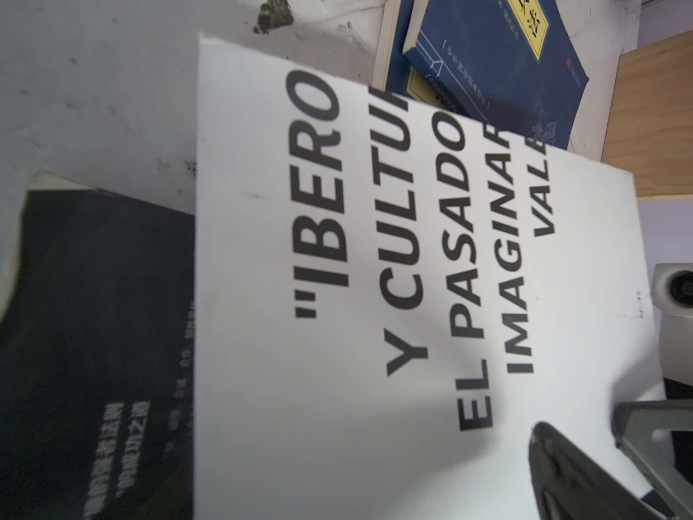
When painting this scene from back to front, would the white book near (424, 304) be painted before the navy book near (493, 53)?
no
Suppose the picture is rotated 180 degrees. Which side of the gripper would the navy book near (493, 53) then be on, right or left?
left
